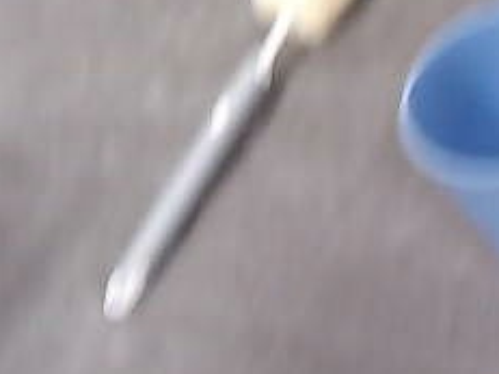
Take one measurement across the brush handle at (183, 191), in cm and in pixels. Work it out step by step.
Physical span: about 19.1 cm
Endpoints: (107, 316), (286, 26)
Apparent span = sqrt((286 - 107)^2 + (316 - 26)^2) = 341 px
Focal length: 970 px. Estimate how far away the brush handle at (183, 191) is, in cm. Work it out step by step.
Depth = focal length * physical span / apparent span = 970 * 19.1 / 341 = 54.3 cm
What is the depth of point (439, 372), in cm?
41.6
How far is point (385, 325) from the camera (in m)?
0.441
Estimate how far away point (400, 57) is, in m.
0.531
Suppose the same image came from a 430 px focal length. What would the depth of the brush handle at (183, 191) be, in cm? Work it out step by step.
Depth = focal length * physical span / apparent span = 430 * 19.1 / 341 = 24.1 cm
